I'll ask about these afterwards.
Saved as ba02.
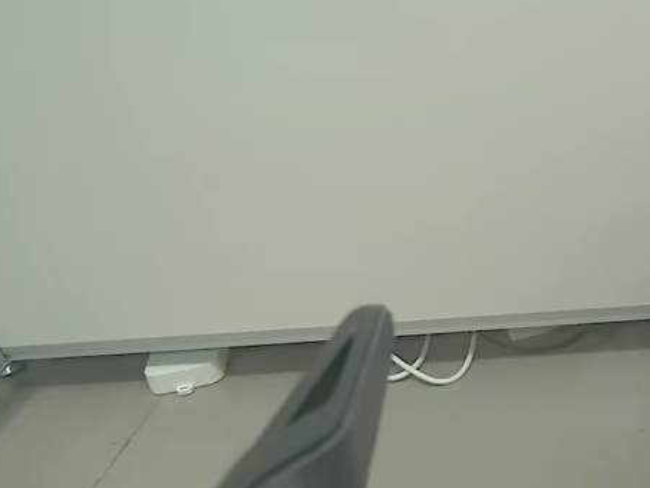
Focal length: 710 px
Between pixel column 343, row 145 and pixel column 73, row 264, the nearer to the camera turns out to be pixel column 343, row 145.
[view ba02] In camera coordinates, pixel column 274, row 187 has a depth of 81 cm.
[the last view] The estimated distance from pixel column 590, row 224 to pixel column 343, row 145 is 27 cm.
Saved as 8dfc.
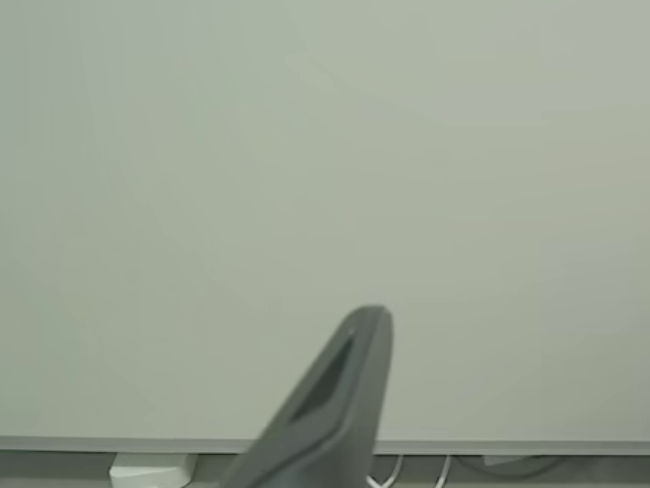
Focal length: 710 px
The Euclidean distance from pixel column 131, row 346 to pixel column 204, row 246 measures 17 cm.
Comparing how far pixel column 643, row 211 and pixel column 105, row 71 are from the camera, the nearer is pixel column 643, row 211.
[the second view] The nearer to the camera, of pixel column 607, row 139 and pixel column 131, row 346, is pixel column 607, row 139.
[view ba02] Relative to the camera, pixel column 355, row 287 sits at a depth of 85 cm.
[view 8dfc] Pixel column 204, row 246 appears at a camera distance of 82 cm.
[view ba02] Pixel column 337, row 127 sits 75 cm from the camera.
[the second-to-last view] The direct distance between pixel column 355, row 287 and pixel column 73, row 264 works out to 33 cm.
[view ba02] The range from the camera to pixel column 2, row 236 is 94 cm.
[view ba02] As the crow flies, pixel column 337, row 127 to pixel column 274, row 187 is 10 cm.
